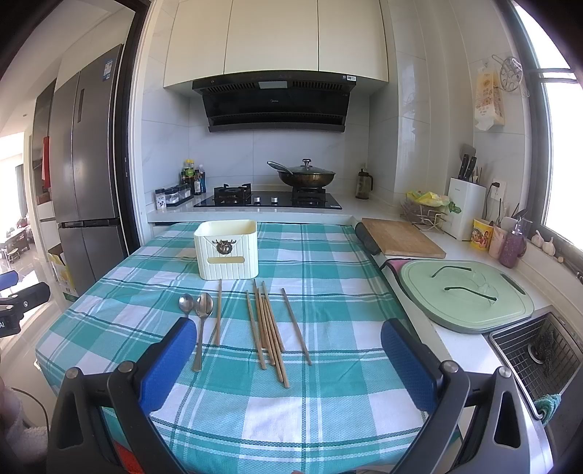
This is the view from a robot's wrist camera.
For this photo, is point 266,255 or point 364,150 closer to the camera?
point 266,255
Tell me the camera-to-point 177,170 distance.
1.28 m
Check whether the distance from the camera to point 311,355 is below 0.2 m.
nope
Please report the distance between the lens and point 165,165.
1.13 m
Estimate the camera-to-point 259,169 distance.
1.46 m
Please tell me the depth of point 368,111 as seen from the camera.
1.25 m
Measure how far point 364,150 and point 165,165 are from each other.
1.30 m
